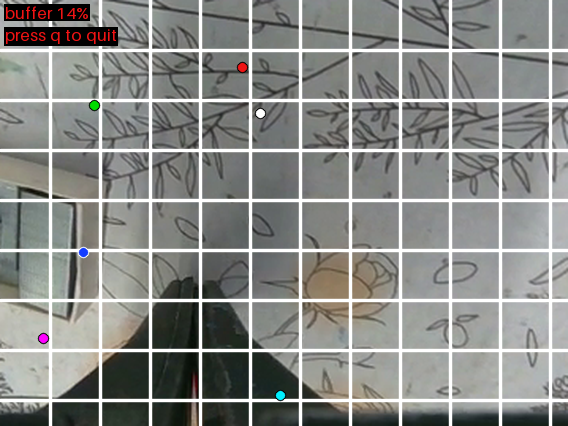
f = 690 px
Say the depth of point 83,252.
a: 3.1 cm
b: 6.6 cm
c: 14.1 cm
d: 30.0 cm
c
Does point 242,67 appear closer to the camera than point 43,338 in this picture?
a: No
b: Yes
b
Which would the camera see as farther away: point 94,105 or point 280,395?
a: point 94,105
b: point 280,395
a
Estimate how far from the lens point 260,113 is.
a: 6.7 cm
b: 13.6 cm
b
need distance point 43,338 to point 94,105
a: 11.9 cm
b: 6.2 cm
b
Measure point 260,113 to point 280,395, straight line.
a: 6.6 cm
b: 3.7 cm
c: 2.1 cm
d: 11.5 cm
a
